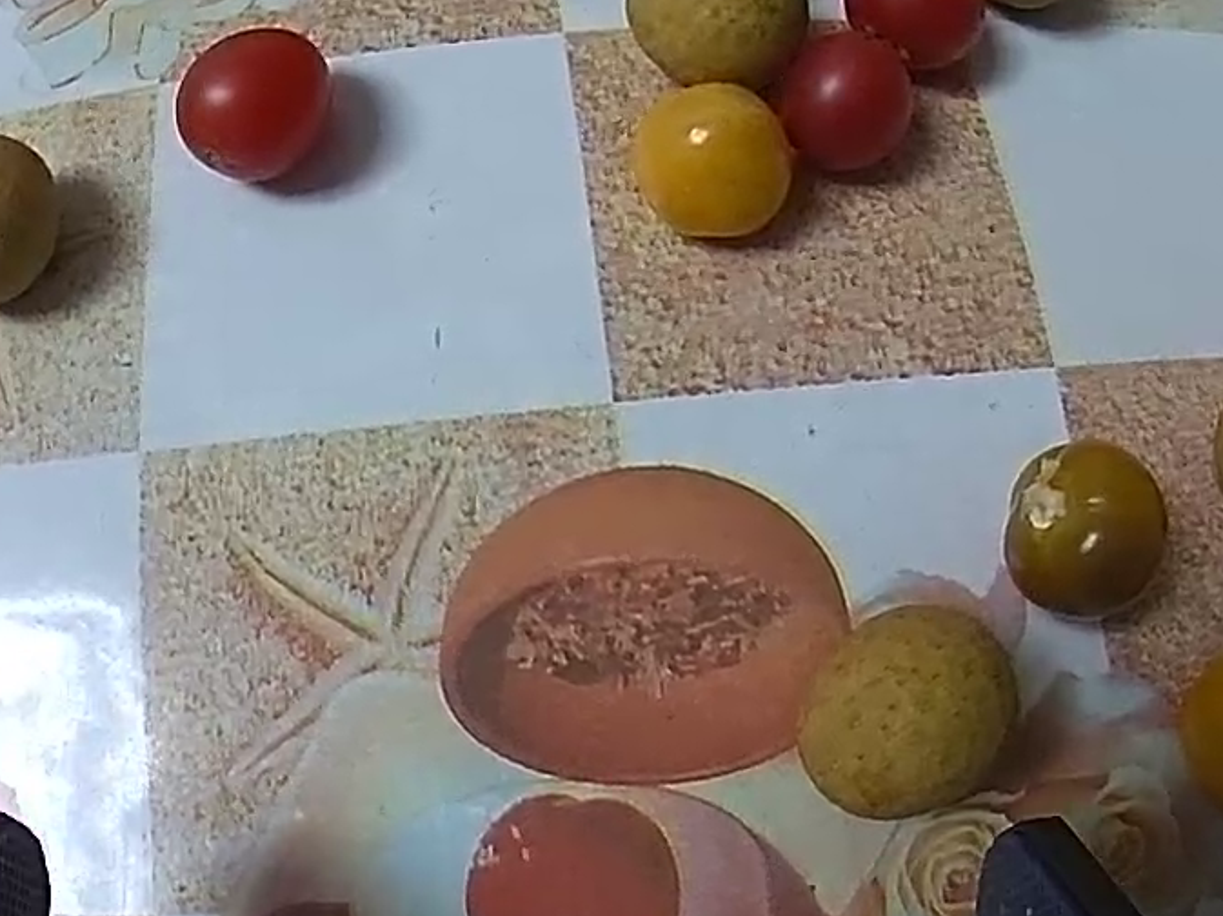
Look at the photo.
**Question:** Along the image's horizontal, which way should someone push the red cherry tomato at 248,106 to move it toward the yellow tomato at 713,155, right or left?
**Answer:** right

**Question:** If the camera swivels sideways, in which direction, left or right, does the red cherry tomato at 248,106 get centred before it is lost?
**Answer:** left

